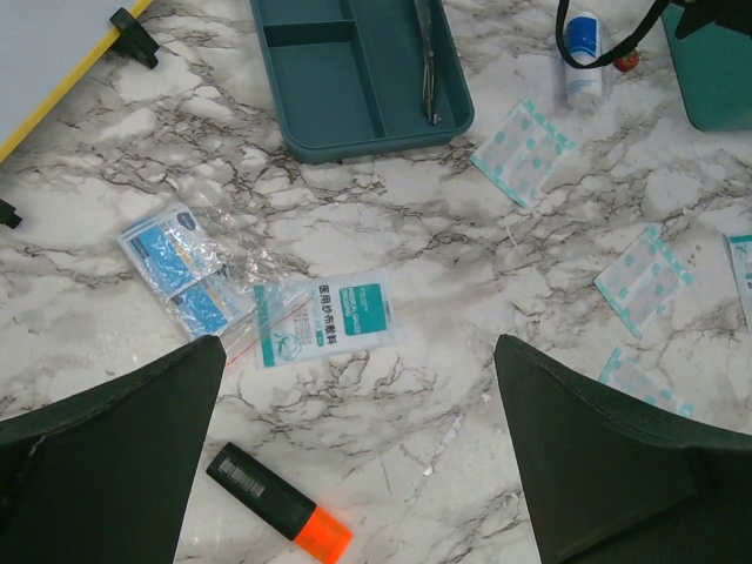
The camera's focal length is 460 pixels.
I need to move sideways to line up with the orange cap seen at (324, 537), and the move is 3.0cm to the left.
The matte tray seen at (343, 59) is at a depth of 38.3cm.
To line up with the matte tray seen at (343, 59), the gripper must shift left.
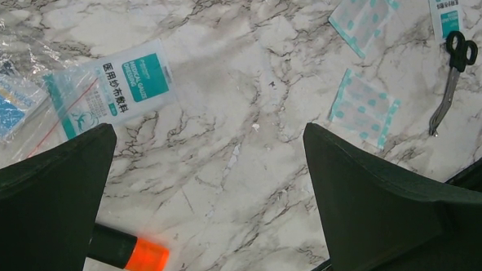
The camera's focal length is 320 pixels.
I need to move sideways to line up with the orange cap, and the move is 5.7cm to the left.
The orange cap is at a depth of 27.2cm.
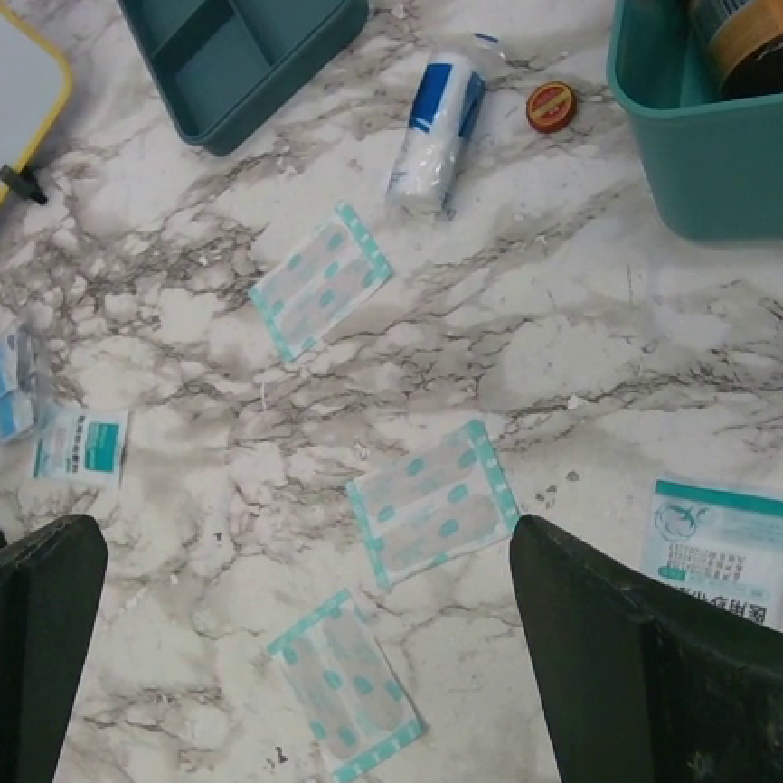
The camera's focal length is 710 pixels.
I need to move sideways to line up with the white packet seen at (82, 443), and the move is 18.1cm to the left.
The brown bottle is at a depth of 29.6cm.
